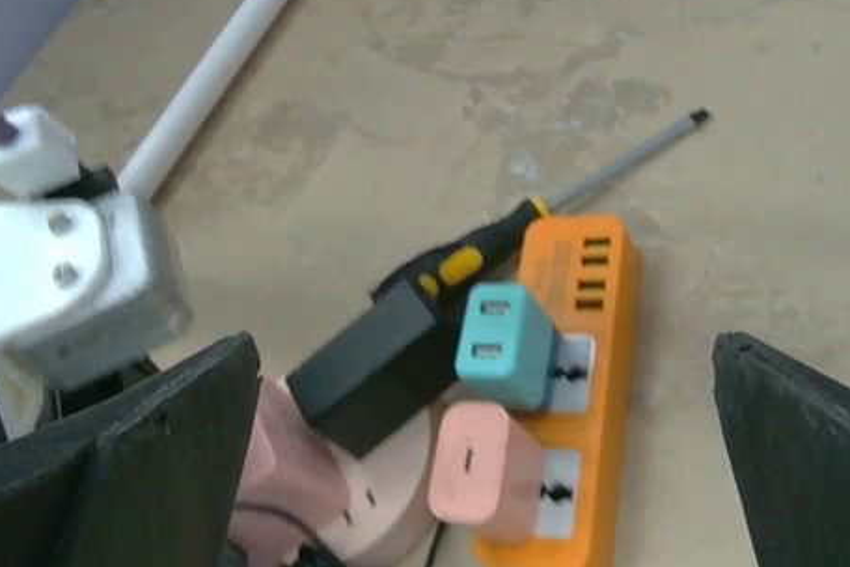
Of the two upright gridlines in a rule-of-thirds overlay, which one, left or right, is closer to the orange power strip near (576, 256)? Return JSON. -> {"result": "right"}
Of the two ends of the x-interval covering the black adapter near (379, 372) and the orange power strip near (576, 256), which, right or left, is set by the orange power strip near (576, 256)? Return JSON. -> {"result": "right"}
